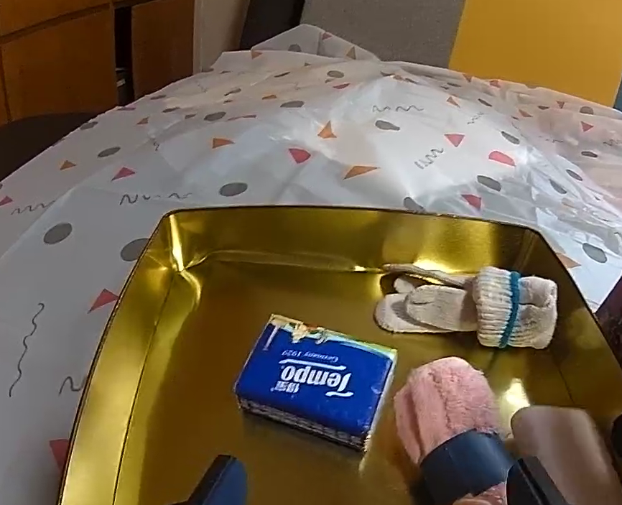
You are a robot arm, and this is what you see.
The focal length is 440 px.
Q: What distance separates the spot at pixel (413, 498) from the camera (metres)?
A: 0.188
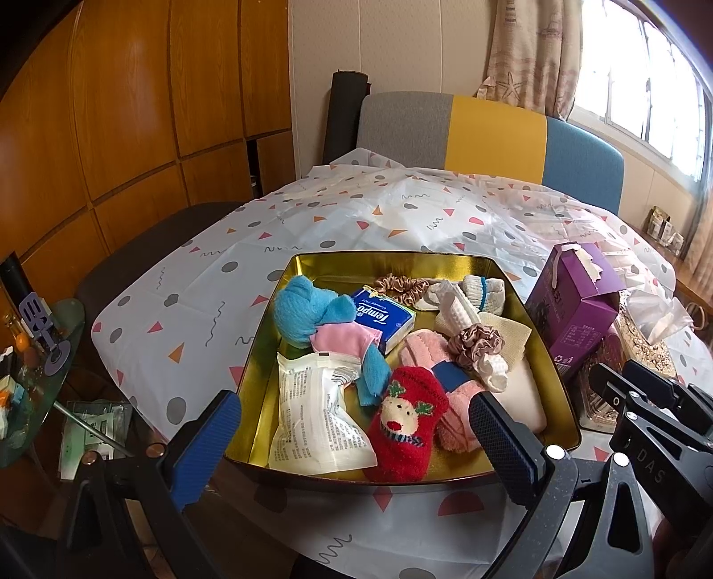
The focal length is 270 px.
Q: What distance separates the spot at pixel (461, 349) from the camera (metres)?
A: 0.224
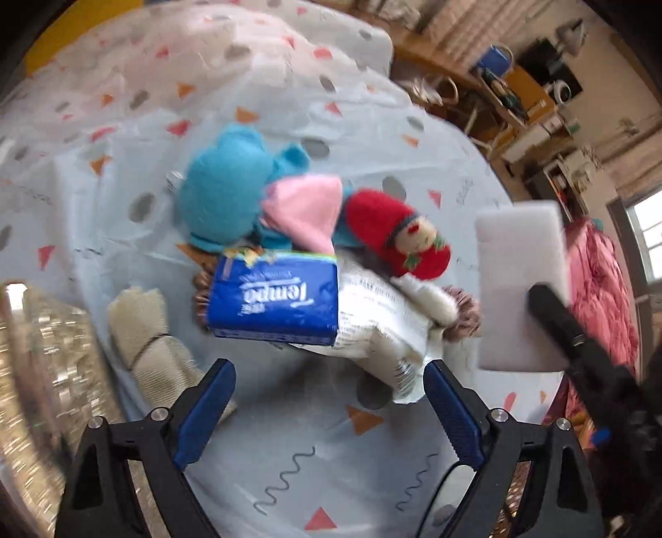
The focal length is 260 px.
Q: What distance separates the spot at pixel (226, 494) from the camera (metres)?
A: 0.127
